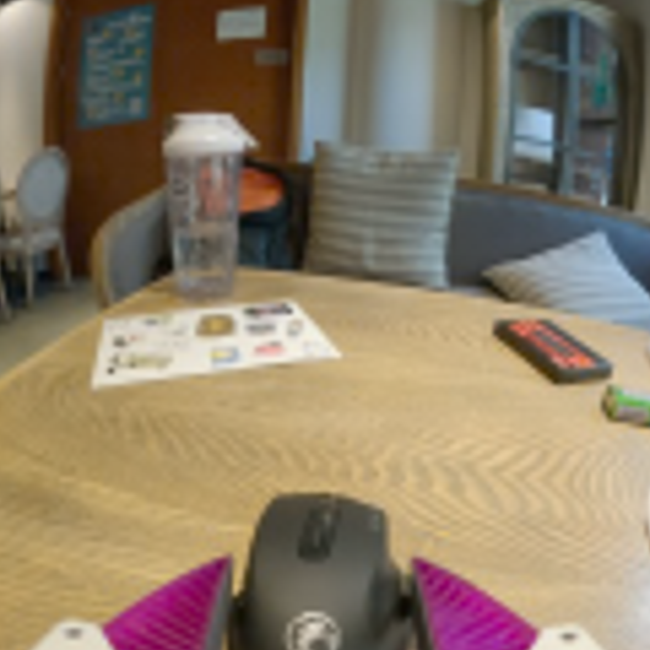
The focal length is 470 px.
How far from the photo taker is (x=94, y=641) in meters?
0.08

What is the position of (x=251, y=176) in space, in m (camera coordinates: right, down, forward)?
(-0.232, -0.488, 1.475)

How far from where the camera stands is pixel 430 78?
2.40m

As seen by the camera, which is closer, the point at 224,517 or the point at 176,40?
the point at 224,517

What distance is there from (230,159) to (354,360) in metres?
0.27

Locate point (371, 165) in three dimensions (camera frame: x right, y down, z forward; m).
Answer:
(0.138, -0.488, 1.379)

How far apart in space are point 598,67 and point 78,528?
2881mm

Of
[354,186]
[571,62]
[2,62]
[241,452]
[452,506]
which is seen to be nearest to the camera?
[452,506]

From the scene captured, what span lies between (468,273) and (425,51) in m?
1.68

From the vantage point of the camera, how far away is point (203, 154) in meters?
0.48

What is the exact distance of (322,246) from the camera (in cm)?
141.7

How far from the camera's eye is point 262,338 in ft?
1.51

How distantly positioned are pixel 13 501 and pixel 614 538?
36.5cm

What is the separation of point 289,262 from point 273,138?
1.70 metres

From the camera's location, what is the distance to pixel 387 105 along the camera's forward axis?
2493 mm

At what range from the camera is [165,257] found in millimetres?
1471

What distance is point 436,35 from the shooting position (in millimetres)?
2285

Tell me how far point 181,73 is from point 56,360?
9.468 ft

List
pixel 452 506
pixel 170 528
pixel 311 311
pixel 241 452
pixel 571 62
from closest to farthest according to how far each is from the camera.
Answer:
pixel 170 528
pixel 452 506
pixel 241 452
pixel 311 311
pixel 571 62

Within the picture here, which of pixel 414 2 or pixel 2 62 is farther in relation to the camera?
pixel 2 62

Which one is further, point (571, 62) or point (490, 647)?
point (571, 62)

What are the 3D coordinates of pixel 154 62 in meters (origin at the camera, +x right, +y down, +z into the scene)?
(-1.095, -1.778, 2.626)

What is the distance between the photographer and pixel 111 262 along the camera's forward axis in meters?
1.17
